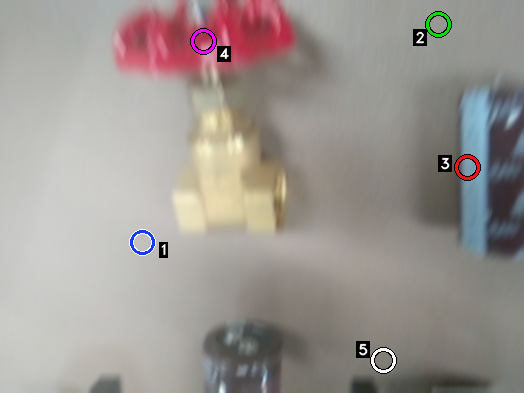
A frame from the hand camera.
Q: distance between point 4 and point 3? 8.1 centimetres
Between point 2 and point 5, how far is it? 12.0 centimetres
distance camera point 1 18.9 centimetres
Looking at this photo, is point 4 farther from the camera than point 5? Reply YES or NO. NO
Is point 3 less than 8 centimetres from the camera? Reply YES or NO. NO
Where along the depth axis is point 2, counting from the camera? 14.8 centimetres
